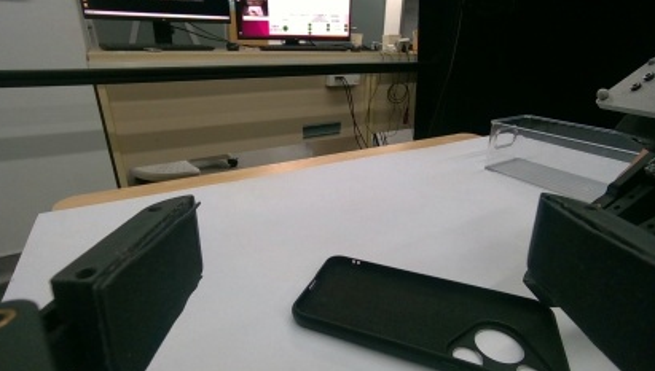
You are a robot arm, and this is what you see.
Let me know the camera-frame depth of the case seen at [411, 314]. Depth: 242 mm.
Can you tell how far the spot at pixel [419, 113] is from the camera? Looks like 1635 mm.
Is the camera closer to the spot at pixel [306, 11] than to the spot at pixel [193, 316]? no
